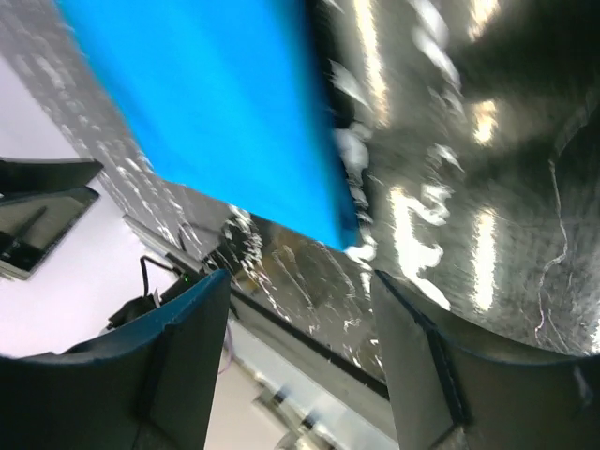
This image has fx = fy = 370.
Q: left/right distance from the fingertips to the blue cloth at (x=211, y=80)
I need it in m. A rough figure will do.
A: Something like 0.04 m left.
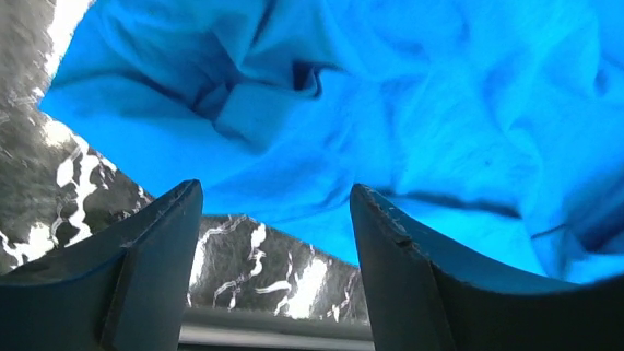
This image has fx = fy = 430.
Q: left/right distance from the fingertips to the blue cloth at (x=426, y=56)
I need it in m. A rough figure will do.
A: Something like 0.08 m right.
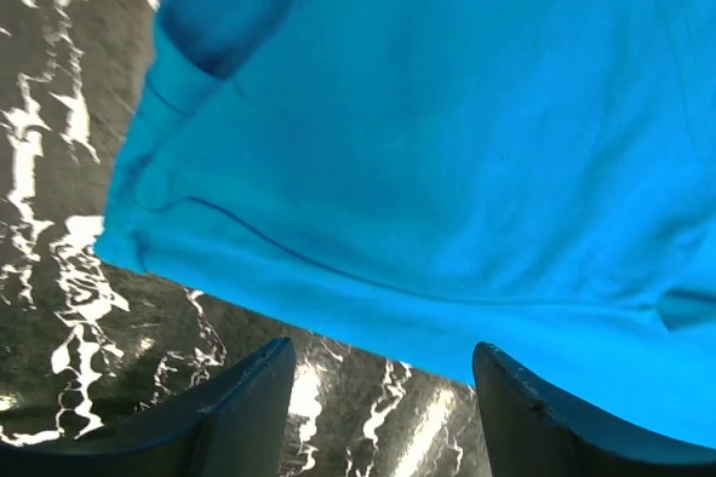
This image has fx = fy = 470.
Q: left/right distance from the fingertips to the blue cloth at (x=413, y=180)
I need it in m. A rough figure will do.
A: Something like 0.01 m right.
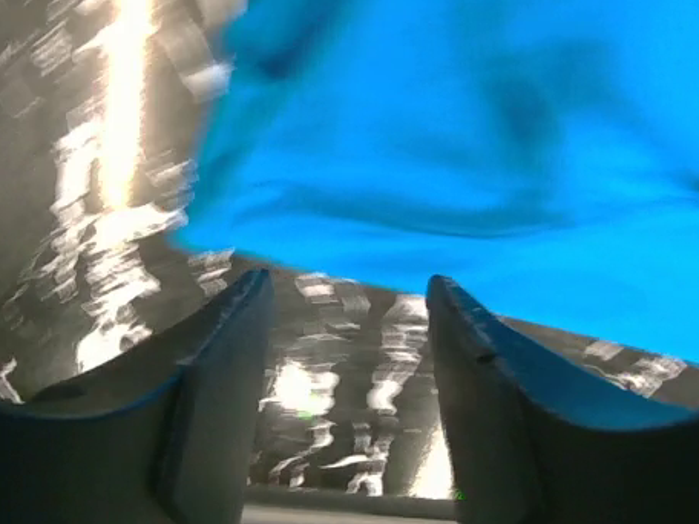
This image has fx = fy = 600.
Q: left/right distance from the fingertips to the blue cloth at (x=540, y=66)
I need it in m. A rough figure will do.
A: Something like 0.08 m right.
